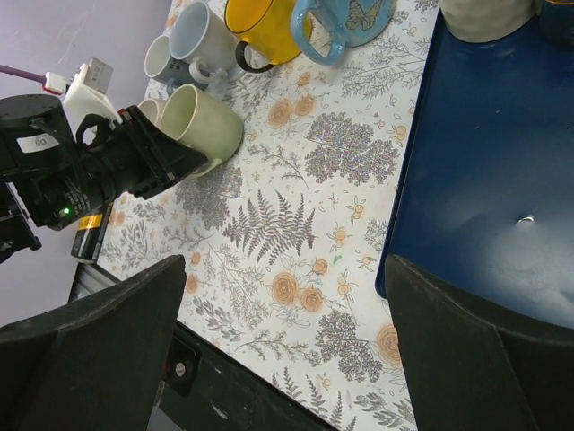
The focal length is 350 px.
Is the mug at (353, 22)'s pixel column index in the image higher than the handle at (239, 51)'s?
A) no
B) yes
B)
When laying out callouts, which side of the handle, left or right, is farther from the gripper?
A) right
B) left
B)
